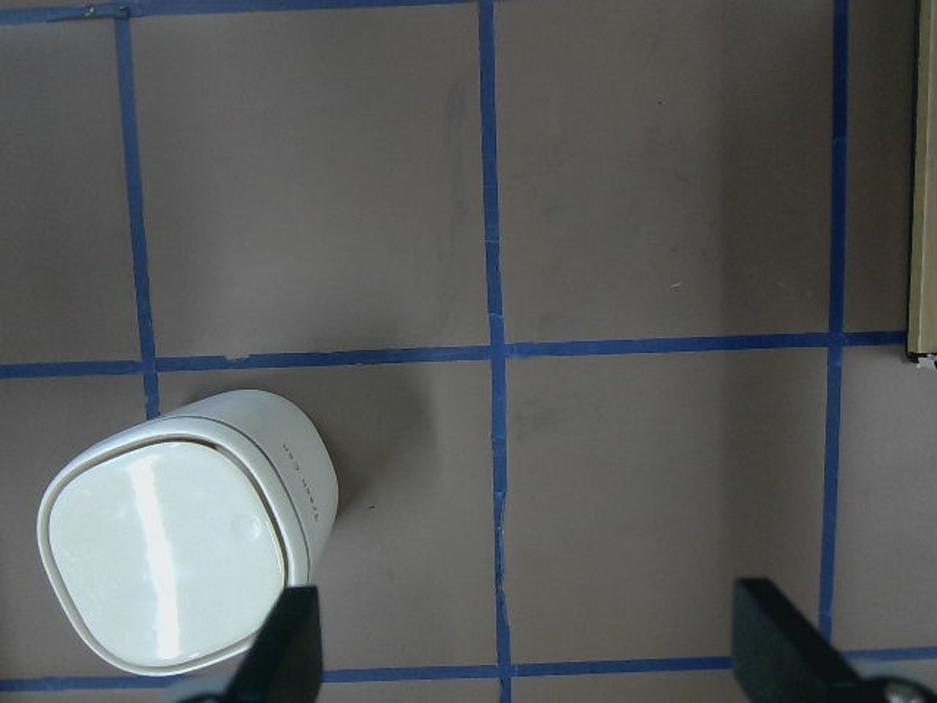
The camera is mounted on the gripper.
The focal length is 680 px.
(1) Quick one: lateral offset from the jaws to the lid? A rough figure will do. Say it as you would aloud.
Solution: left: one hundred seventy millimetres
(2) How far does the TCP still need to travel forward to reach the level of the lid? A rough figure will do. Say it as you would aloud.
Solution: one hundred eighty-six millimetres
